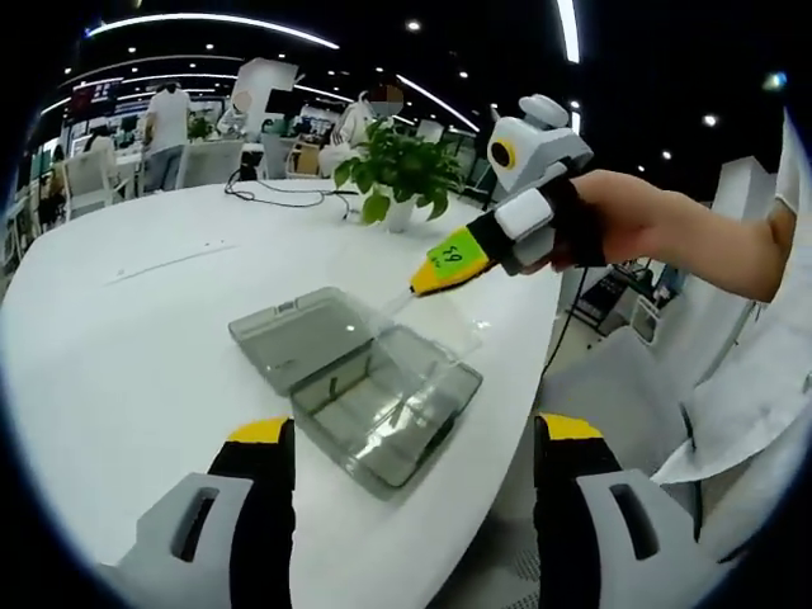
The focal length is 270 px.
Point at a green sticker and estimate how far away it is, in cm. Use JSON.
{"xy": [461, 250], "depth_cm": 15.2}
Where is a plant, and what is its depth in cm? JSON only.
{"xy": [415, 168], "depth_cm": 59.4}
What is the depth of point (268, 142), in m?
1.39
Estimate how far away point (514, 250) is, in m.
0.16
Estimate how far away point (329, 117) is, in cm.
399.6
